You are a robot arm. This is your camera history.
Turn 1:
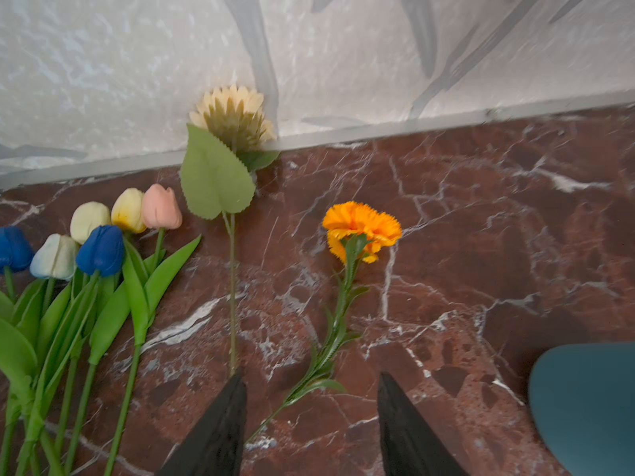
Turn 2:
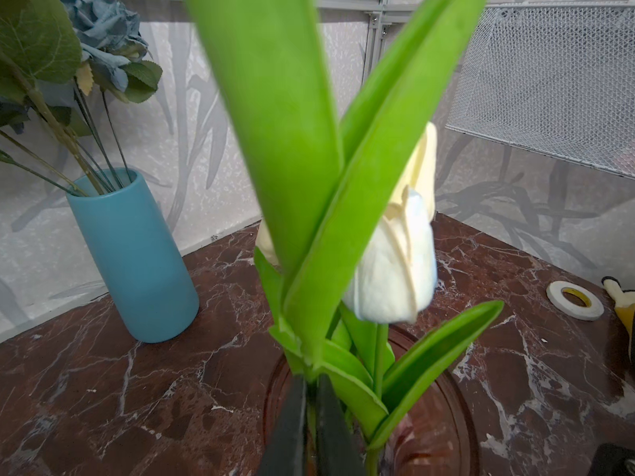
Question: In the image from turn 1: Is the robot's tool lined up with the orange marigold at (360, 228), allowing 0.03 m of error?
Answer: no

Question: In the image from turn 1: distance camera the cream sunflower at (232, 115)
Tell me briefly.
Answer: Approximately 0.299 m.

